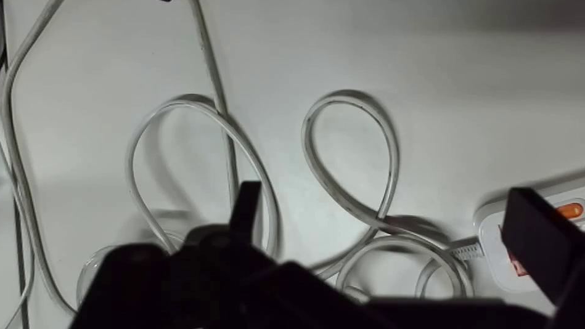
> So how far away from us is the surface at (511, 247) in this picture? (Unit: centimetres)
15.6
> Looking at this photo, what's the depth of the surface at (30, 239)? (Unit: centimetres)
57.6
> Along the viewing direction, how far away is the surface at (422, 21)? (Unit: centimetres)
41.6
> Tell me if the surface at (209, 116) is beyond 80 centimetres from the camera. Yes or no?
no
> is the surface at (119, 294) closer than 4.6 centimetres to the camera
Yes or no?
no
